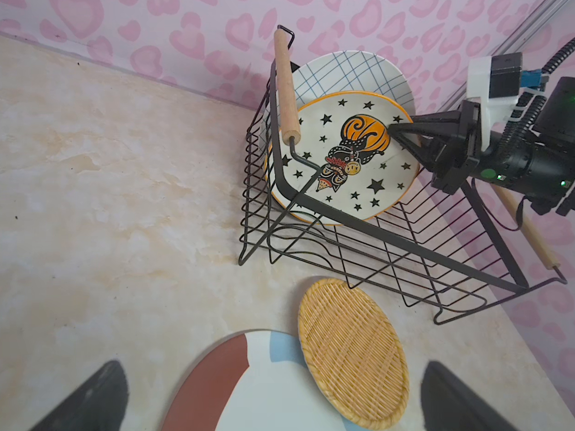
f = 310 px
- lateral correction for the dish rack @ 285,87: Right.
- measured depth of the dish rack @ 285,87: 34.0 cm.
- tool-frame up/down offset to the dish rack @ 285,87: Up 4.2 cm.
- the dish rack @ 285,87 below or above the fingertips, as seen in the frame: Above.
